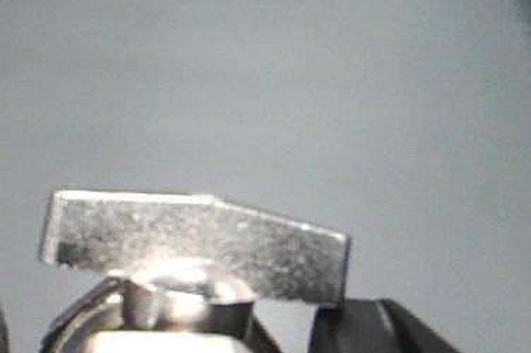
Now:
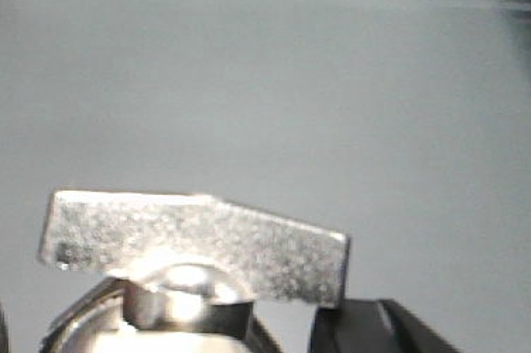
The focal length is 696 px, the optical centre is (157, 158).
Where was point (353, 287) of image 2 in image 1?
[362, 187]
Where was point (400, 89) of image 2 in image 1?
[406, 29]
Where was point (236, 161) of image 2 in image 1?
[258, 87]
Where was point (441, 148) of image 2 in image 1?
[442, 78]
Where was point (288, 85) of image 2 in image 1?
[305, 25]
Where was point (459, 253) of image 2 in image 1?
[457, 162]
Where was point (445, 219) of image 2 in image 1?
[445, 135]
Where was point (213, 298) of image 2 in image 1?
moved
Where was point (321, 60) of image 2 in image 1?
[334, 4]
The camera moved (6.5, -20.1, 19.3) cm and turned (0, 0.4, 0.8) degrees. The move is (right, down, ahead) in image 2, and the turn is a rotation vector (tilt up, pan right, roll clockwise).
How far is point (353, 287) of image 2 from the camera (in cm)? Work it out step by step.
Match in image 1: (362, 187)
Lens distortion: small
With the camera's turn undone = (362, 187) rotated by (0, -0.4, -0.8) degrees = (357, 184)
Parallax in y = 184 - 287 = -103 px
Pixels from centre = 184 - 158 = 26 px
Depth = (focal length * move down - pixels from centre * move ahead) / parallax = (696 * (-20.1) - 26 * 19.3) / (-103) = (-13989.6 - 501.8) / (-103) = -14491.4 / (-103) = 140.7 cm
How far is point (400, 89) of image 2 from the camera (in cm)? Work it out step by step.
Match in image 1: (406, 29)
Lens distortion: small
With the camera's turn undone = (406, 29) rotated by (0, -0.4, -0.8) degrees = (399, 26)
Parallax in y = 26 - 89 = -63 px
Pixels from centre = 26 - 158 = -132 px
Depth = (focal length * move down - pixels from centre * move ahead) / parallax = (696 * (-20.1) - (-132) * 19.3) / (-63) = (-13989.6 - (-2547.6)) / (-63) = -11442 / (-63) = 181.6 cm
